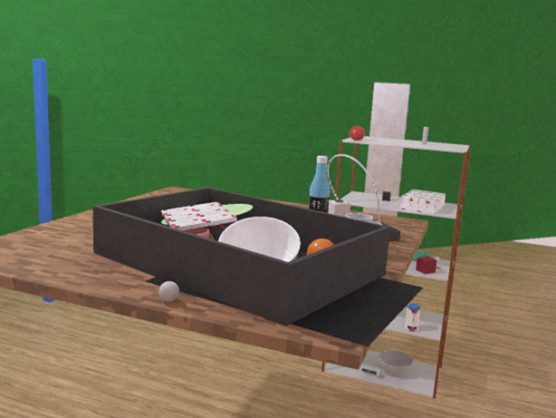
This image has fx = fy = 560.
the ball @ (168, 291) z-depth (meters): 1.1
the book @ (197, 216) distance to camera (meters): 1.4
further back: the surface at (252, 293) or the surface at (354, 198): surface at (354, 198)
range to the surface at (433, 332) (meters): 2.6
sensor-to-surface at (164, 228) distance (meters): 1.2
depth reading for the surface at (289, 308) (meters): 1.0
dist the book @ (197, 216) to the ball @ (168, 291) (meters): 0.3
